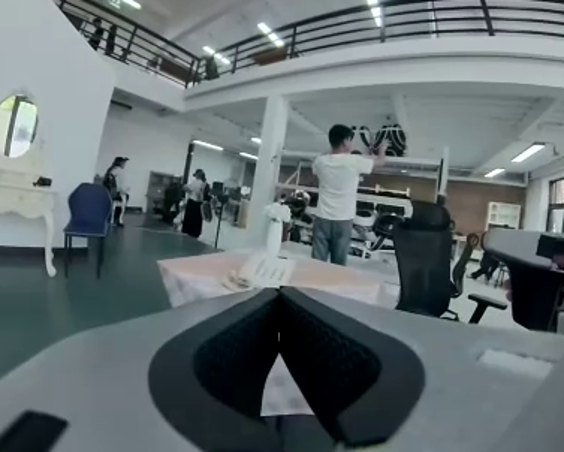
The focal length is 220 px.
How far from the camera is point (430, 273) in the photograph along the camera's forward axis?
3.937 feet

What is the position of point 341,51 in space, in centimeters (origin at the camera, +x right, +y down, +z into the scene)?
(72.2, -197.9, 205.9)

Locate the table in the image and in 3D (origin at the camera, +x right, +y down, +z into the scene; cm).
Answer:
[195, 277], at (-28.9, 18.1, 74.9)

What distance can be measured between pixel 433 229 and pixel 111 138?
563.0cm

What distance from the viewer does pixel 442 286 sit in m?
1.224

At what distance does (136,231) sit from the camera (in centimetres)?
368.2

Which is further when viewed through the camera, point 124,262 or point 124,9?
point 124,9

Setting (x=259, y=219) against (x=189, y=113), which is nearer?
(x=259, y=219)

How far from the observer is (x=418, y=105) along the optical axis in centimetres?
256.2

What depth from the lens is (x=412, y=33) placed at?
1.812 metres

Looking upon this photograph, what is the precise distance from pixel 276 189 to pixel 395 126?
5.579 feet

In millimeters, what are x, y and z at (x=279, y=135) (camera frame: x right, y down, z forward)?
(-39, -1204, 2843)

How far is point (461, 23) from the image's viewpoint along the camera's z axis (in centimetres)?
150.4

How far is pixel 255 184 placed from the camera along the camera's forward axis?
2957 millimetres

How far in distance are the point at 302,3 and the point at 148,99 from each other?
4.882m

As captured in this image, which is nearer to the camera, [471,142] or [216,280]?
[216,280]

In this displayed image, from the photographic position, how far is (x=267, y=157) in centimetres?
283.6

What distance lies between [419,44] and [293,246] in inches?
115.22
